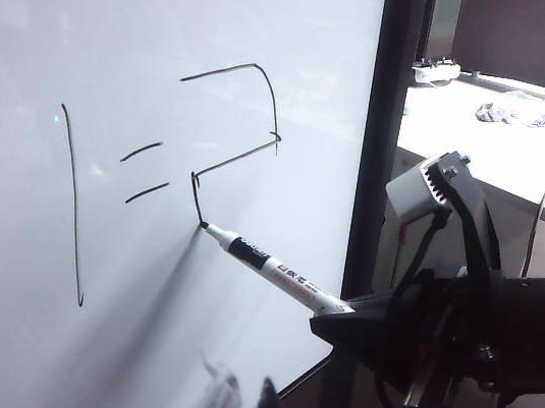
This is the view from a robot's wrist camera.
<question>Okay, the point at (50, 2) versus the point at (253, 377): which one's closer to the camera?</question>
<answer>The point at (50, 2) is nearer.</answer>
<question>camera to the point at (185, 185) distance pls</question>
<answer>It's about 315 millimetres away.</answer>
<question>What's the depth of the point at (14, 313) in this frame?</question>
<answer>The point at (14, 313) sits about 269 millimetres away.</answer>
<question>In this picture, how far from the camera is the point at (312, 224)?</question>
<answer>Approximately 436 millimetres.</answer>
